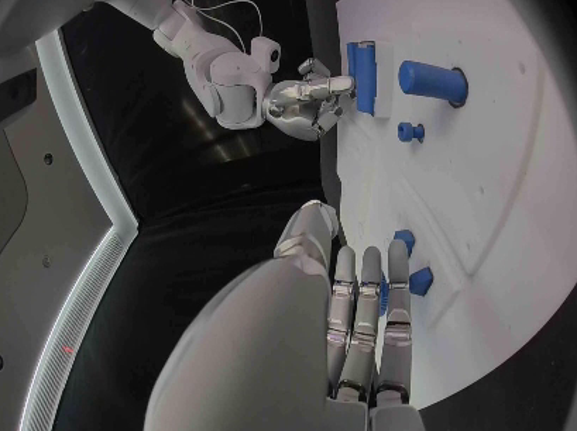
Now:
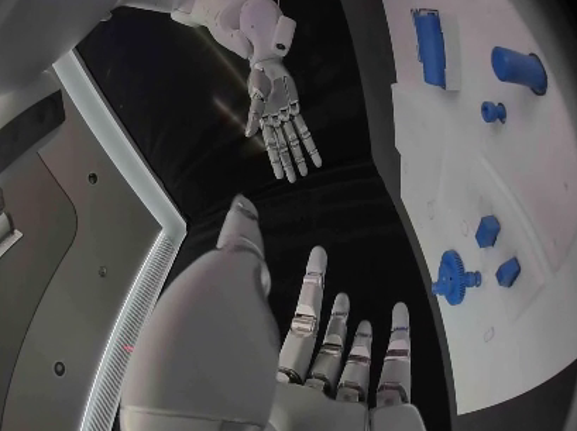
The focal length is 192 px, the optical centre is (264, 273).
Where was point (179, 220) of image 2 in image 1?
[131, 219]
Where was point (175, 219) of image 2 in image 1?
[127, 217]
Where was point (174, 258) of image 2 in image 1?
[122, 258]
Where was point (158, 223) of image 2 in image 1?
[109, 218]
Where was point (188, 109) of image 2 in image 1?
[153, 107]
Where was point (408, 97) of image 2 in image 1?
[348, 126]
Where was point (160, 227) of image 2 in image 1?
[110, 223]
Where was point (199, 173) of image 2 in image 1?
[156, 174]
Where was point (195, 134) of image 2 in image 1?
[157, 134]
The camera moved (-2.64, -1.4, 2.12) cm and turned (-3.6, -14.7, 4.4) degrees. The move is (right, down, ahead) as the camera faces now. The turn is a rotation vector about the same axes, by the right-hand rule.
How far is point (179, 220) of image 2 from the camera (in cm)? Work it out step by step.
Match in image 1: (131, 219)
Lens distortion: too large to triangulate
Depth ≈ 168.1 cm
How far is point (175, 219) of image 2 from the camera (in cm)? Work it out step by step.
Match in image 1: (127, 217)
Lens distortion: too large to triangulate
Depth ≈ 164.0 cm
